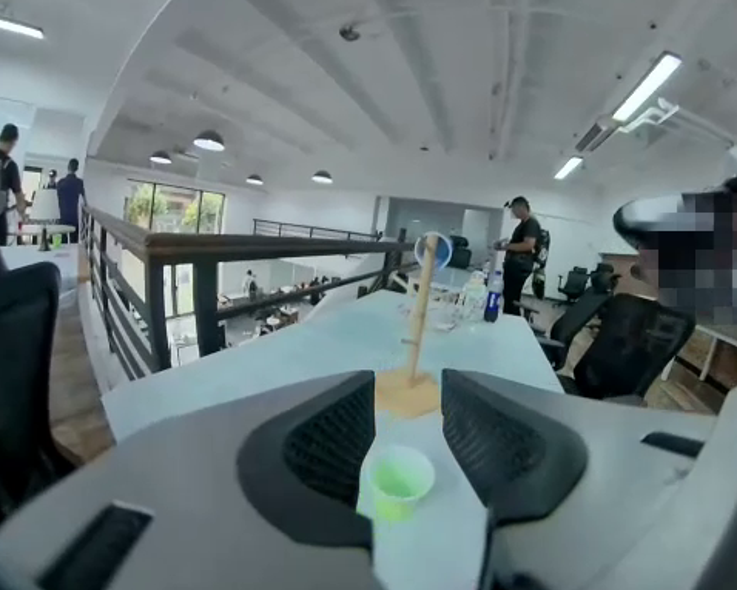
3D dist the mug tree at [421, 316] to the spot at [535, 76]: 3.80 m
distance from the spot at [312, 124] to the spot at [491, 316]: 5.43 m
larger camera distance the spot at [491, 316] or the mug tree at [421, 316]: The spot at [491, 316]
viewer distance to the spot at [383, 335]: 0.78 m
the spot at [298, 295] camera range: 1.04 m
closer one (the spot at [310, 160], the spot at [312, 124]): The spot at [312, 124]
